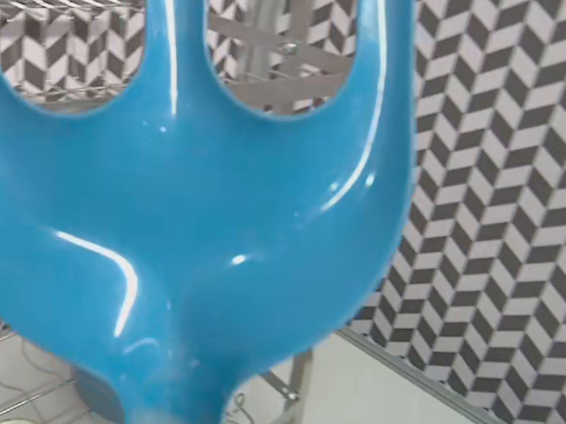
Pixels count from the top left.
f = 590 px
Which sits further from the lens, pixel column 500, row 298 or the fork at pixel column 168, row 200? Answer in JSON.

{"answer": "pixel column 500, row 298"}

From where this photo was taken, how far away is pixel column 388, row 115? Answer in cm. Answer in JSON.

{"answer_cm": 10.4}

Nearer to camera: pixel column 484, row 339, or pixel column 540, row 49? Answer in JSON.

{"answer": "pixel column 540, row 49"}

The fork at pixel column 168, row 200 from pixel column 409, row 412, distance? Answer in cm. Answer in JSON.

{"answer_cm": 60.1}

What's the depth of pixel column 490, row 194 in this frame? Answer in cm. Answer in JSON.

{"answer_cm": 69.5}

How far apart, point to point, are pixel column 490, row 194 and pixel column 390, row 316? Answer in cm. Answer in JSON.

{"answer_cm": 19.5}

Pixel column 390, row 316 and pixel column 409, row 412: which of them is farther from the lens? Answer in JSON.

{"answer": "pixel column 390, row 316"}

